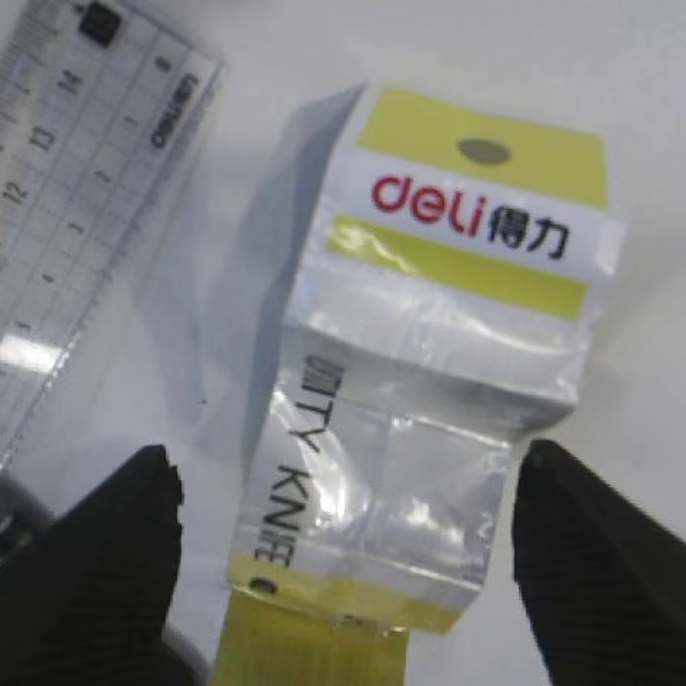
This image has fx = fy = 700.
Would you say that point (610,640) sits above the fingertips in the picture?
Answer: No
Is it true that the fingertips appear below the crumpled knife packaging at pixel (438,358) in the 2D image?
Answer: Yes
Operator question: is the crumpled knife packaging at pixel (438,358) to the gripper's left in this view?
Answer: No
